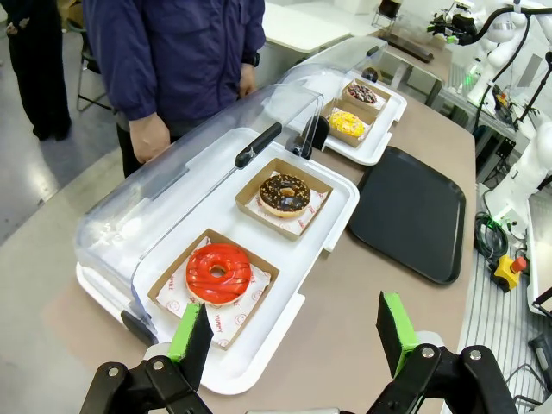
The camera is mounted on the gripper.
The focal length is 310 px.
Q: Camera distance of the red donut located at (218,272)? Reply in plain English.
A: The camera is separated from the red donut located at (218,272) by 43.3 cm.
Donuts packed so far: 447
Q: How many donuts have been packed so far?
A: So far, 447 donuts have been packed.
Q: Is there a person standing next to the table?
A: Yes, a person is standing beside the table.
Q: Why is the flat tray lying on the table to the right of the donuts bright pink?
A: It's black, not pink.
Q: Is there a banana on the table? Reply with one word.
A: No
